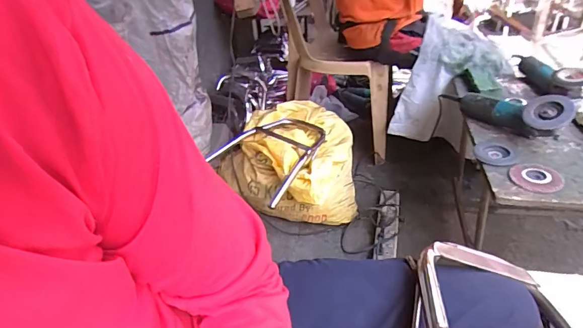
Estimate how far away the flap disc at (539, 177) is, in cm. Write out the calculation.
Endpoints: (508, 174), (564, 182)
Real size ≈ 11.6 cm
Size in the image = √((564 - 508)² + (182 - 174)²) = 57 px
Focal length ≈ 380 px
Distance = focal length · real size / size in the image = 380 · 11.6 / 57 = 77.3 cm
